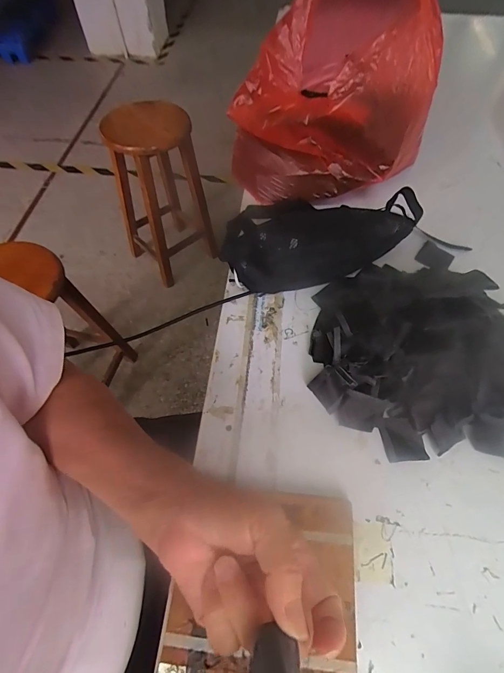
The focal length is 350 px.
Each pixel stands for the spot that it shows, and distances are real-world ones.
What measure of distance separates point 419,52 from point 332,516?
61.3 centimetres

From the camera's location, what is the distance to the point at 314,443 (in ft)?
1.436

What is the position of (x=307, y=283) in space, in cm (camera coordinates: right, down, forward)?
(8.7, -8.2, 54.8)

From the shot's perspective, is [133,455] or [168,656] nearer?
[133,455]

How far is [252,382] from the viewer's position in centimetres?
48.1

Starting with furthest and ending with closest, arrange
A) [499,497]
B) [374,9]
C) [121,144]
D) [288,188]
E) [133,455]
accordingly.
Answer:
[121,144] > [374,9] > [288,188] > [499,497] > [133,455]

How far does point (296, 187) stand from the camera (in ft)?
2.103

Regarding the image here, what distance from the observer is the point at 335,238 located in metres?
0.535

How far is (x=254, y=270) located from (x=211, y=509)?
360 millimetres

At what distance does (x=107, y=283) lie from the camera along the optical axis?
1581mm

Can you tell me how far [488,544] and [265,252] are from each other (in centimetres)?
43.9

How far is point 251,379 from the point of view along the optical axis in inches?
19.03

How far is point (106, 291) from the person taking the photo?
158.4cm

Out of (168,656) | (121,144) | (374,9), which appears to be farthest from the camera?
(121,144)

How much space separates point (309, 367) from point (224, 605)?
33.9cm

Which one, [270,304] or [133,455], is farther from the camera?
[270,304]

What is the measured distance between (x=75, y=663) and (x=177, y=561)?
0.183 m

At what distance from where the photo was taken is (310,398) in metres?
0.467

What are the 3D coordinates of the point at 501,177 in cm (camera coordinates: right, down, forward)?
(50.8, -32.3, 72.0)

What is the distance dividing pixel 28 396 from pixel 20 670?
0.181 meters

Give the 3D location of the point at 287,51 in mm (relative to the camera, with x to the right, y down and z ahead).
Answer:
(63, -511, 633)

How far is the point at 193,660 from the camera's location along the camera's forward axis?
0.324m

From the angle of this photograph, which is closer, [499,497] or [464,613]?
[464,613]
